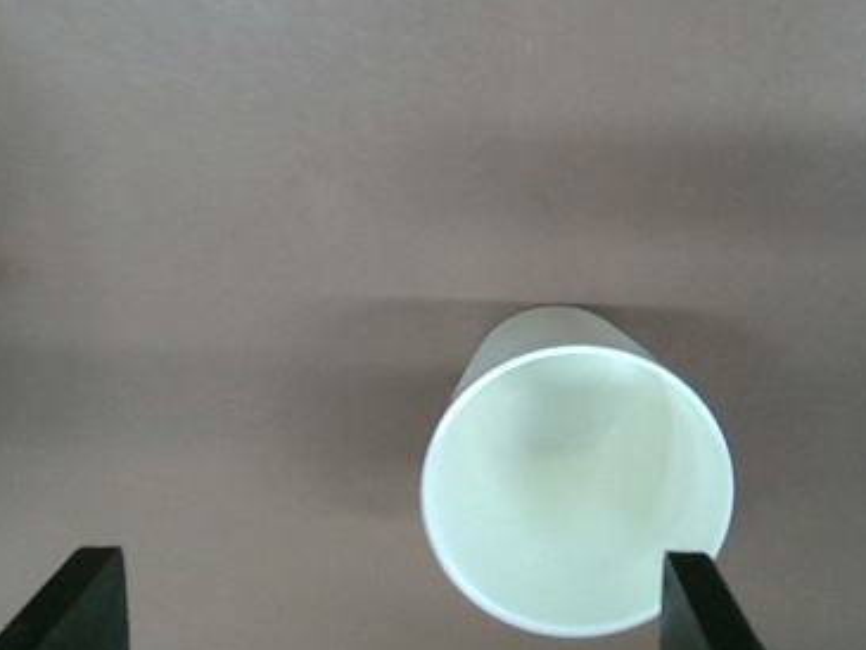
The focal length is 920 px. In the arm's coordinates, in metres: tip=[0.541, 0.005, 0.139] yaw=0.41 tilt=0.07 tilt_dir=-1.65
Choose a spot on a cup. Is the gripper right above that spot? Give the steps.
Cup: at (577, 463)
Where the gripper would land: (435, 375)
Error right in the picture ≈ 0.047 m
Error up in the picture ≈ -0.029 m
Picture right, in the arm's axes = (cos(yaw), sin(yaw)) = (cos(0.41), sin(0.41)) = (0.917, 0.399)
Picture up, in the arm's axes = (-sin(yaw), cos(yaw)) = (-0.399, 0.917)
Move = error right × picture right + error up × picture up = 0.047 × (0.917, 0.399) + (-0.029) × (-0.399, 0.917) = (0.055, -0.008) m
New position = tip + move = (0.541, 0.005) + (0.055, -0.008) = (0.596, -0.003) m
Length of the move = √(0.055² + (-0.008)²) = 0.056 m
Lined up (within 0.02 m)? 0.056 ≥ 0.02, so no
